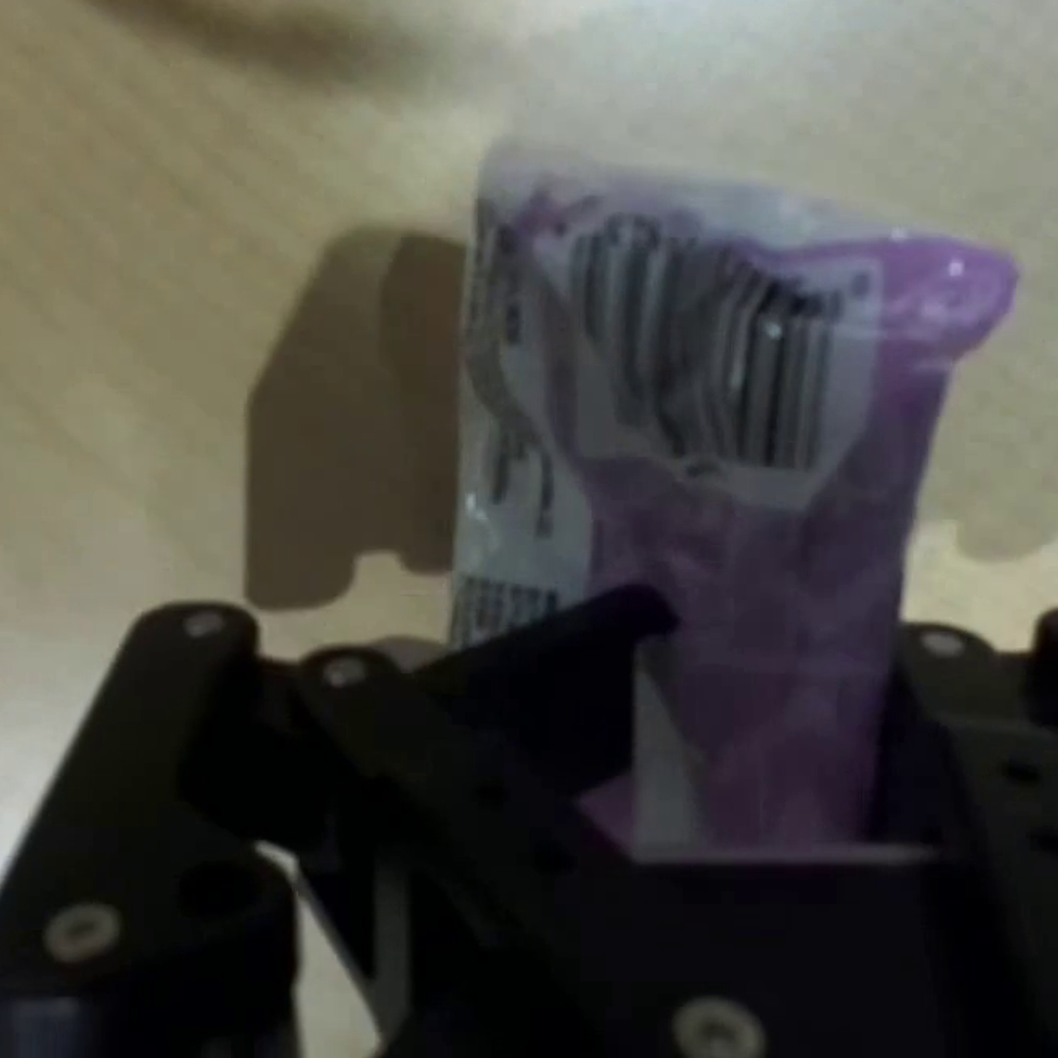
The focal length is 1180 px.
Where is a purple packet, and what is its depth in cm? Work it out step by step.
Location: (722, 334)
Opposite edges: (462, 456), (903, 570)
Size in the image = √((903 - 462)² + (570 - 456)²) = 455 px
Physical size ≈ 5.2 cm
Distance = focal length × physical size / size in the image = 1180 × 5.2 / 455 = 13.5 cm
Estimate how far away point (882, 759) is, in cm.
12.9
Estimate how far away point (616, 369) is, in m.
0.13
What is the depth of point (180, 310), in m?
0.16
